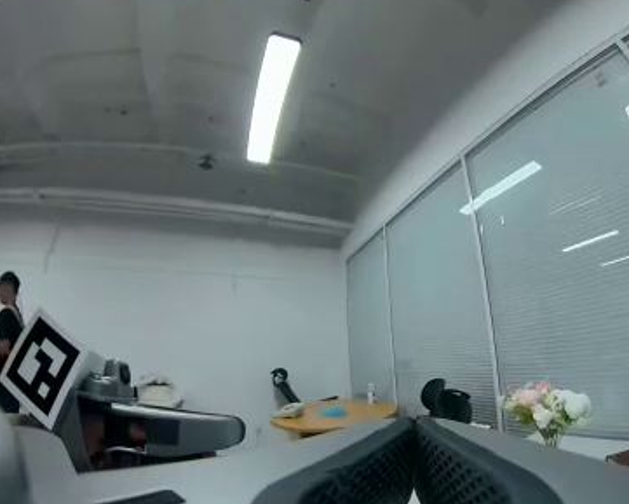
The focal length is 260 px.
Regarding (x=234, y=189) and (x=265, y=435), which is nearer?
(x=265, y=435)

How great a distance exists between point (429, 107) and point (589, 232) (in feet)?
6.054

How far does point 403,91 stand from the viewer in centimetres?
252.6

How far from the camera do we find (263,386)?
9.850 feet

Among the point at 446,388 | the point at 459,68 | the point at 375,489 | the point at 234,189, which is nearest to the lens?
the point at 375,489

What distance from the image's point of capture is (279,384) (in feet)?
9.381

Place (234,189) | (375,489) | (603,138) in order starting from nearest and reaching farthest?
(375,489), (603,138), (234,189)

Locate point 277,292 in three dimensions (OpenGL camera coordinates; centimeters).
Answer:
(-47.8, -50.6, -349.6)

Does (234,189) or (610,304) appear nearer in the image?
(610,304)

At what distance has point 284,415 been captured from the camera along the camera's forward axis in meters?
1.835

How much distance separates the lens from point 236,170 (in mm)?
3752

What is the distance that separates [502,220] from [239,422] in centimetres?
148.3

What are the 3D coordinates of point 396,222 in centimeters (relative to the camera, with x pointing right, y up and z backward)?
(74.6, 29.0, -239.3)

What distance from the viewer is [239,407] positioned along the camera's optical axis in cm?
287.1

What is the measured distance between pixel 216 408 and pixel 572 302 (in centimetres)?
345.3

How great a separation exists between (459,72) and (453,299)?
181.8 centimetres

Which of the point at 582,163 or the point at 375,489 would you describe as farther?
the point at 582,163

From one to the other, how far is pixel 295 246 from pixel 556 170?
323.5 centimetres

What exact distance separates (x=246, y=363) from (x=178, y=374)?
0.807m

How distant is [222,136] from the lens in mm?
3450

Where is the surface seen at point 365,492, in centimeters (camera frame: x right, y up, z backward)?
(1.0, -7.6, -6.4)

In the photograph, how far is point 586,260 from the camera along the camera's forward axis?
68.7cm

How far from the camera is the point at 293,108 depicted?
2.946 meters
